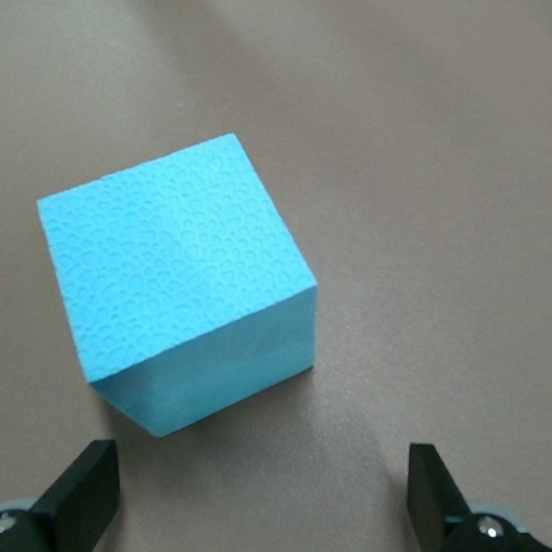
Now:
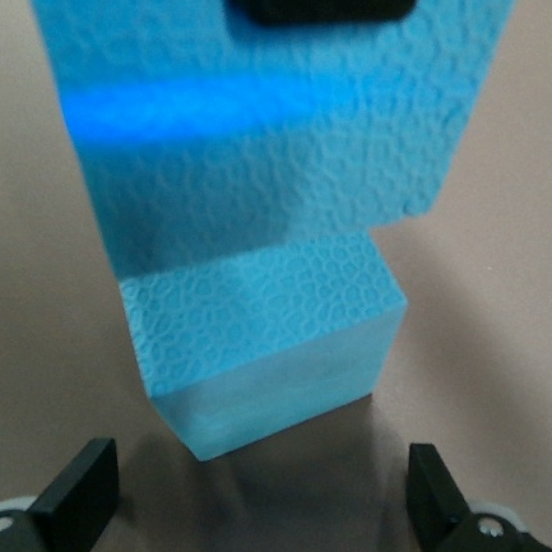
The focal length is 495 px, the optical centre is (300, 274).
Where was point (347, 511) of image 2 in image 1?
[293, 472]
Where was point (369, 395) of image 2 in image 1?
[310, 368]
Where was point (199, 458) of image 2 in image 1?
[156, 434]
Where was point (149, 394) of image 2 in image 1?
[88, 380]
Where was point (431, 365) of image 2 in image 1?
[368, 336]
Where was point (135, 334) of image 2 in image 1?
[75, 327]
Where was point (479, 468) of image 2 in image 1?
[412, 426]
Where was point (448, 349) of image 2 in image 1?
[383, 321]
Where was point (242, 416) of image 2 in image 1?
[187, 393]
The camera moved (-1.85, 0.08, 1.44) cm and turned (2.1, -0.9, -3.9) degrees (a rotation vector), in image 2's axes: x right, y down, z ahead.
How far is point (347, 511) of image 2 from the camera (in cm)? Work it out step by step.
Match in image 1: (293, 472)
Lens distortion: small
With the camera's turn undone = (293, 472) rotated by (-2.1, 0.9, 3.9) degrees = (286, 493)
Parallax in x = 286 − 347 = -61 px
Pixels from centre = 286 − 300 = -14 px
Depth = (focal length × move right − pixels from centre × move ahead) / parallax = (495 × (-1.85) − (-14) × 1.44) / (-61) = (-915.75 − (-20.16)) / (-61) = -895.59 / (-61) = 14.7 cm
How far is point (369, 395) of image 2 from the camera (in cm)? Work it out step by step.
Match in image 1: (310, 368)
Lens distortion: small
With the camera's turn undone = (310, 368) rotated by (-2.1, 0.9, 3.9) degrees = (311, 388)
Parallax in x = 311 − 369 = -58 px
Pixels from centre = 311 − 300 = 11 px
Depth = (focal length × move right − pixels from centre × move ahead) / parallax = (495 × (-1.85) − 11 × 1.44) / (-58) = (-915.75 − 15.84) / (-58) = -931.59 / (-58) = 16.1 cm
